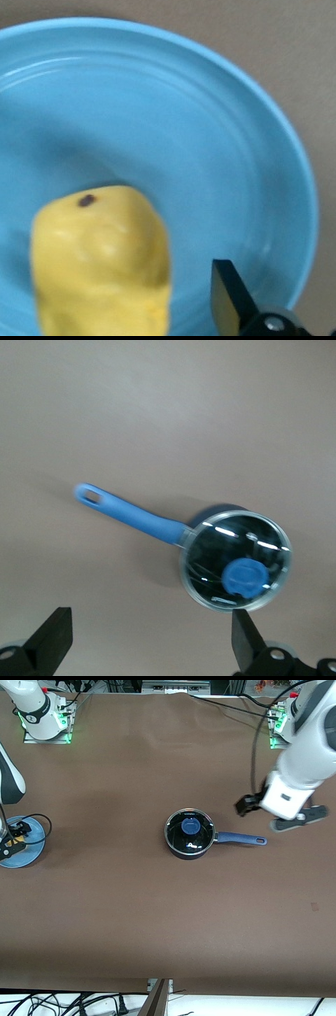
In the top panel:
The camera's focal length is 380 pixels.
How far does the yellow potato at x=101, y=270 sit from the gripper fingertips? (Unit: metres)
0.023 m
